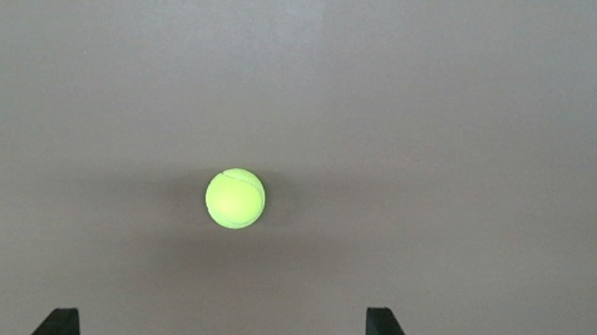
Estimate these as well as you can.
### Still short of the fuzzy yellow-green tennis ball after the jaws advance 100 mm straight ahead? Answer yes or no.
Yes

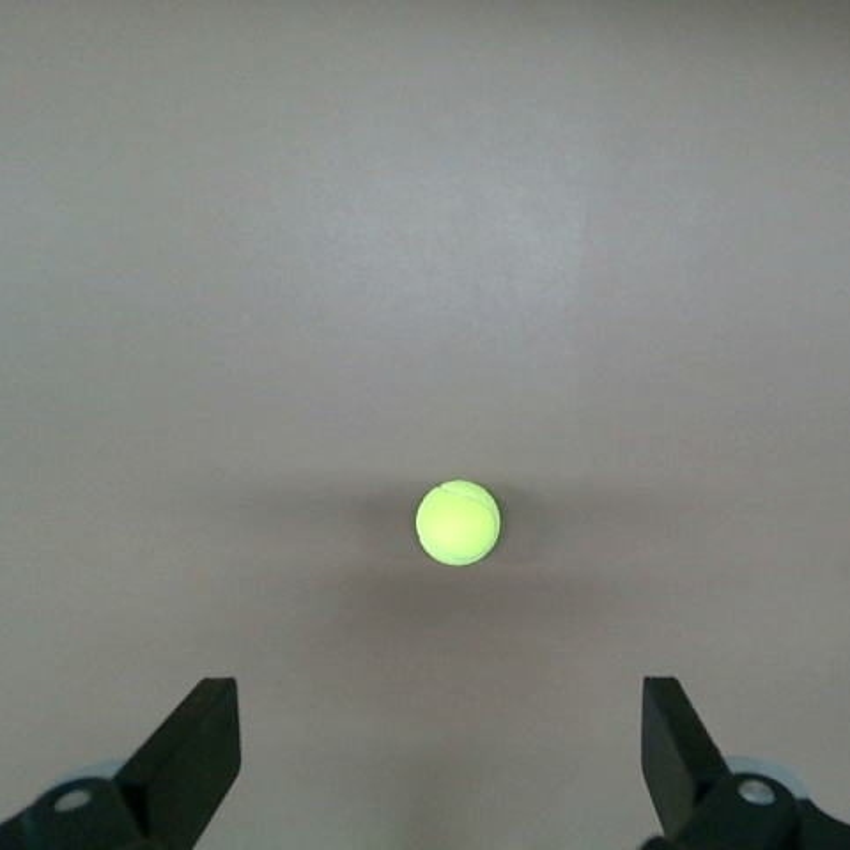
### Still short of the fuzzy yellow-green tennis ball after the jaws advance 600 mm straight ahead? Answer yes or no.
No

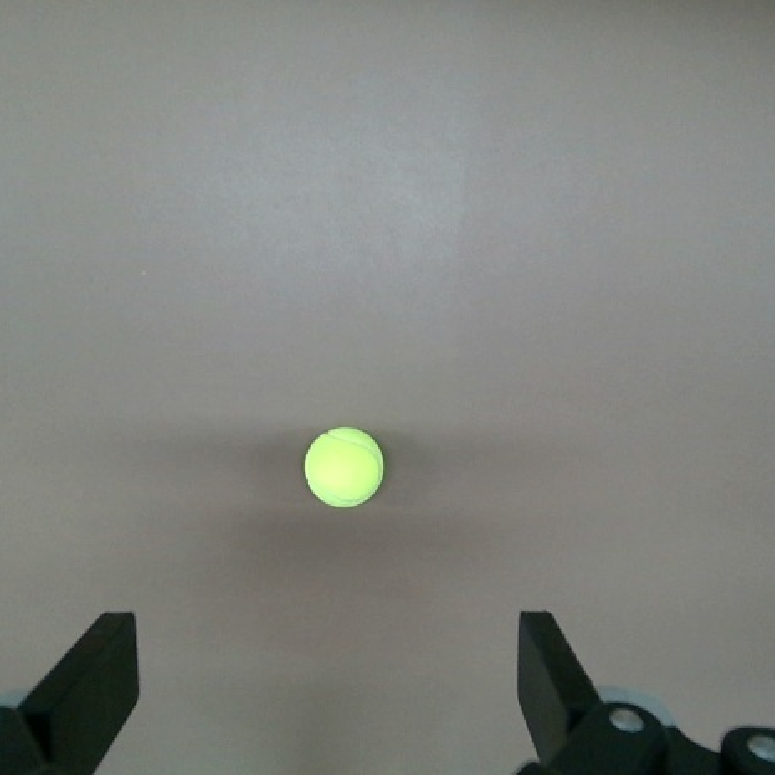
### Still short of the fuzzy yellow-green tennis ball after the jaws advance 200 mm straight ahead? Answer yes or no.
Yes

